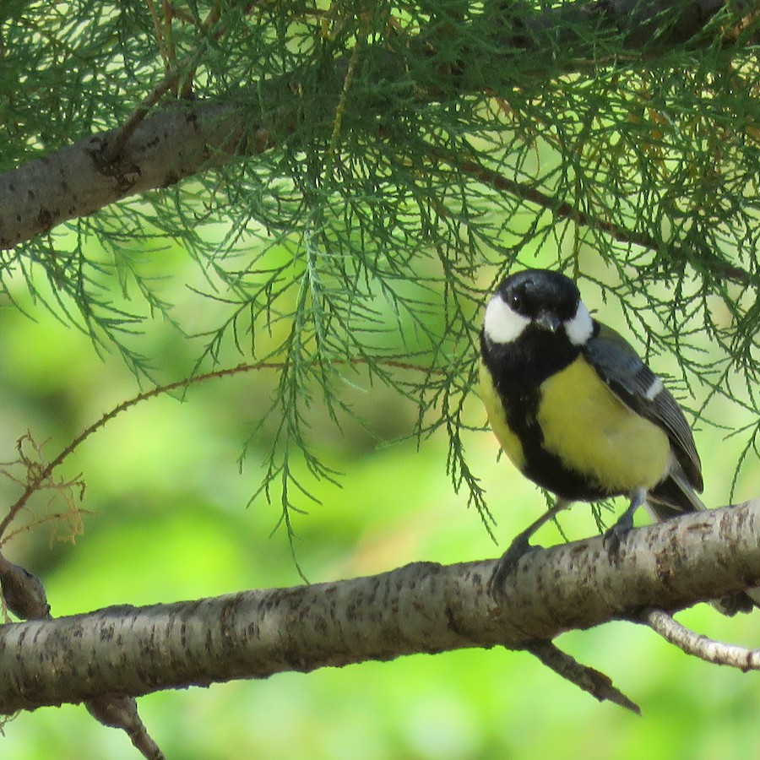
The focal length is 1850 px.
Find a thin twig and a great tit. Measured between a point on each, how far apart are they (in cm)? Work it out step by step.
Thin twig: at (577, 213), depth: about 45.7 cm
Great tit: at (586, 415), depth: about 49.6 cm
Gap across the image: about 5.1 cm
Depth gap = 49.6 - 45.7 = 3.9 cm
Straight-line distance = sqrt(gap across the image^2 + depth gap^2) = sqrt(5.1^2 + 3.9^2) = 6.4 cm
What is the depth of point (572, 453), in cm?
49.5
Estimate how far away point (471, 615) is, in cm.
42.3
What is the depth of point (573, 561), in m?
0.417
